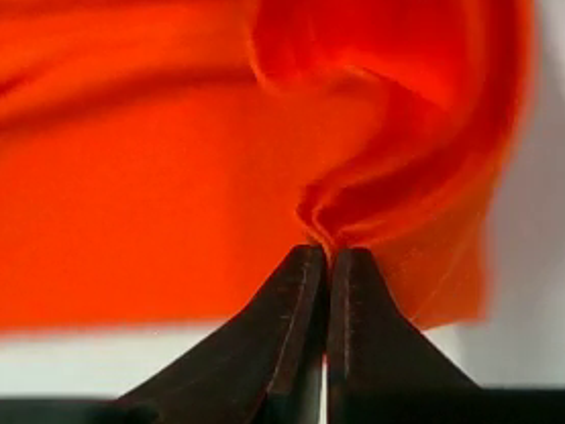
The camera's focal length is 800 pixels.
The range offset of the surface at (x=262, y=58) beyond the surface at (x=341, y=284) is 0.177 m.
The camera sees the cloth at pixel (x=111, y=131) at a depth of 0.335 m.
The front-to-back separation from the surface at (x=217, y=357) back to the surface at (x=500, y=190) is 0.189 m.
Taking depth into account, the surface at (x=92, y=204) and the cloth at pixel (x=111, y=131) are 0.031 m apart.
